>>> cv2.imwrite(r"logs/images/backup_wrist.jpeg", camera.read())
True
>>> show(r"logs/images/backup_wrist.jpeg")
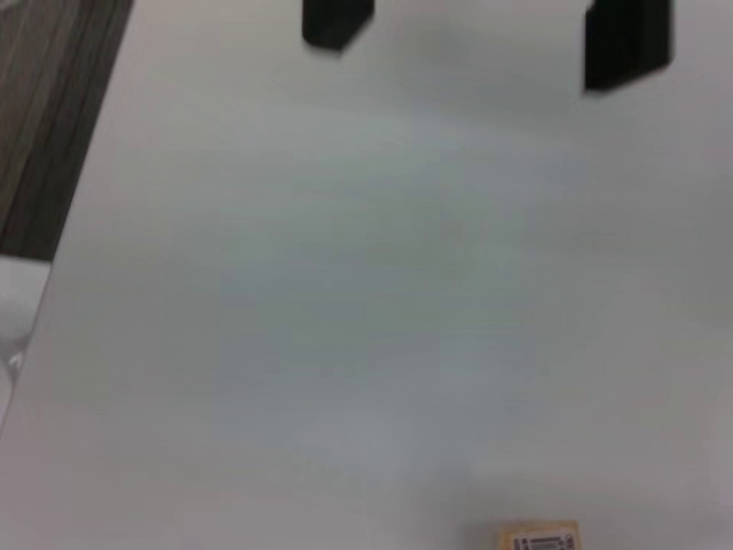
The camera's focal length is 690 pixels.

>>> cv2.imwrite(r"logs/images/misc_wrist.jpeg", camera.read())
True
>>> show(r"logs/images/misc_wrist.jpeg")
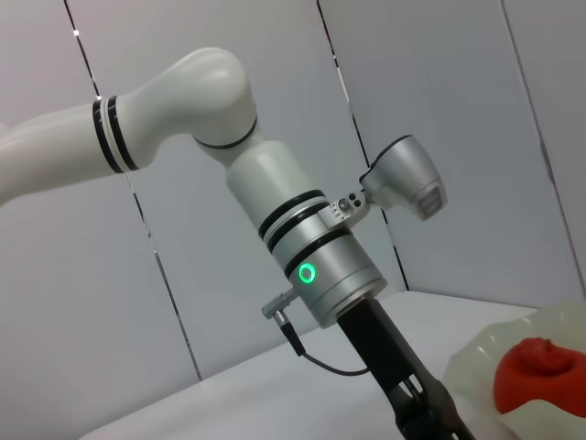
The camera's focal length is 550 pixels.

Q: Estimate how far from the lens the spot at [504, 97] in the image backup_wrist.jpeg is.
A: 24.9 centimetres
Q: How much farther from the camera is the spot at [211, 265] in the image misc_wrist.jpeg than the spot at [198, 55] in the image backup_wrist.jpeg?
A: 65.5 centimetres
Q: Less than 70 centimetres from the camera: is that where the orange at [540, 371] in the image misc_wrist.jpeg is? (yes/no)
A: Yes
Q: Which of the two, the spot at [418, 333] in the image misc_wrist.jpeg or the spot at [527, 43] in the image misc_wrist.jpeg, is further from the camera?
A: The spot at [418, 333] in the image misc_wrist.jpeg
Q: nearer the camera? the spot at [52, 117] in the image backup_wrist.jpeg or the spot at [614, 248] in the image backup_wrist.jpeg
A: The spot at [614, 248] in the image backup_wrist.jpeg
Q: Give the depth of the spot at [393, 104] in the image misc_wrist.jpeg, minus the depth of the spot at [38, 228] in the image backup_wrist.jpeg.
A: -28.0 centimetres
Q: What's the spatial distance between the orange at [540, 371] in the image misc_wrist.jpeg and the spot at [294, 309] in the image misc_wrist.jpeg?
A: 54.2 centimetres
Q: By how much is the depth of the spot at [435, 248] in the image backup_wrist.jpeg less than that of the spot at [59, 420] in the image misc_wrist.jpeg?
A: 59.1 centimetres
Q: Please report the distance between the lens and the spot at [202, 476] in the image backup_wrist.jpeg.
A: 20.8 centimetres
